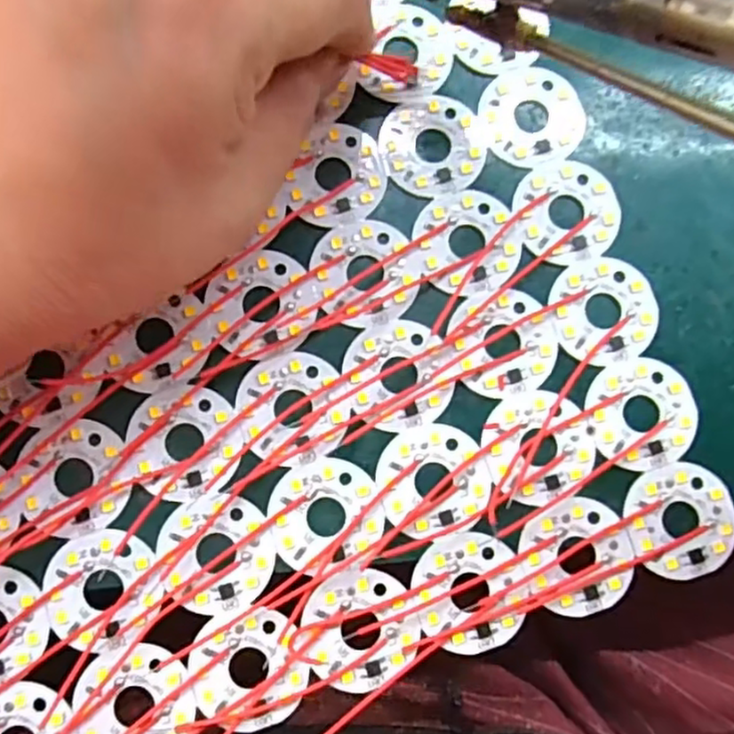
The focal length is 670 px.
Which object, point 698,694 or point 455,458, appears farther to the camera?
point 698,694

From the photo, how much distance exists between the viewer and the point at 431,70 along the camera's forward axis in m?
0.200

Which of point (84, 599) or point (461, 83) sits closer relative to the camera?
point (84, 599)

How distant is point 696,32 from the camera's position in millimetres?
117

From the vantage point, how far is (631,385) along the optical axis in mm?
189

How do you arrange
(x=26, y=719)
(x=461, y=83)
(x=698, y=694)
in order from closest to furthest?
(x=26, y=719), (x=461, y=83), (x=698, y=694)

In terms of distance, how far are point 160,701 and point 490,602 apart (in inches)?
3.55

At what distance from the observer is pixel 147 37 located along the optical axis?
0.111 meters

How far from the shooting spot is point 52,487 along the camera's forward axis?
0.181 meters

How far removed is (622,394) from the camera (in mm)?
188

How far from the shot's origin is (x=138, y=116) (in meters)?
0.116

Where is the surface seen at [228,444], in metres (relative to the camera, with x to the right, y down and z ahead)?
(-0.038, 0.021, 0.183)

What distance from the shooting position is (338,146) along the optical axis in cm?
19.6

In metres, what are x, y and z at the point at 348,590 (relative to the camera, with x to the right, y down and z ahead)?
(-0.005, 0.060, 0.179)

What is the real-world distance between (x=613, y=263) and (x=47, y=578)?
0.587 feet

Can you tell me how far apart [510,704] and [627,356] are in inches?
6.18

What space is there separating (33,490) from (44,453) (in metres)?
0.010

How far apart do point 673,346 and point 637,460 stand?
0.114 feet

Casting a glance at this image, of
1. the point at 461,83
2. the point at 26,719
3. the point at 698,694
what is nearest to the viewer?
the point at 26,719

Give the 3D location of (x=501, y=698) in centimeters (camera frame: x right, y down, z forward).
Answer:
(5.4, 13.3, 26.8)

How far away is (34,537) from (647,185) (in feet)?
0.650

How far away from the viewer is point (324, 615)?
0.178m

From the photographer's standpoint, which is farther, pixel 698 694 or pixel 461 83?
pixel 698 694
